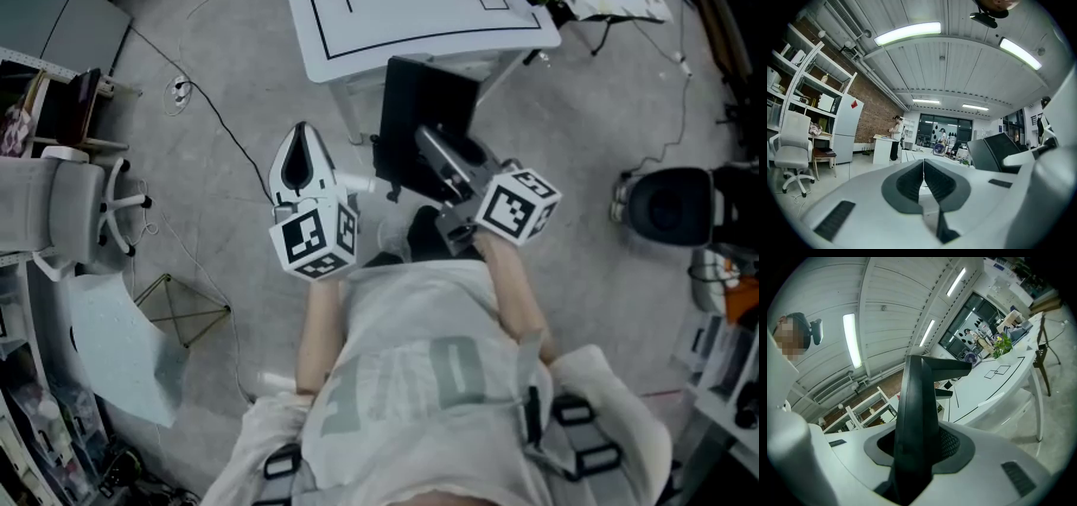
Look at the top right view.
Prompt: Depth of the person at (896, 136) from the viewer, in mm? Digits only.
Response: 2375

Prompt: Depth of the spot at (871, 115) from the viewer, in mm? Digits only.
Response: 2467

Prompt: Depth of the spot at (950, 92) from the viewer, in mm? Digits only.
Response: 2679

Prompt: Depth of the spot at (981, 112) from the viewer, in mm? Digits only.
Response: 3712

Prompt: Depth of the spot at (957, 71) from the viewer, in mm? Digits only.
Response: 1723

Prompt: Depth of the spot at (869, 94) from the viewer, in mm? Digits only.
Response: 2209

